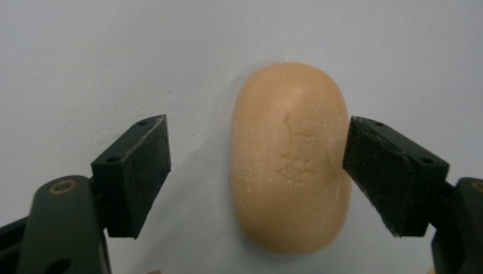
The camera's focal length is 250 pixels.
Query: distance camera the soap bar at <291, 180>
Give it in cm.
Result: 10.9
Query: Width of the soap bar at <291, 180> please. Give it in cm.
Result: 5.0
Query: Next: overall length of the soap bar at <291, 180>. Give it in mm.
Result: 93
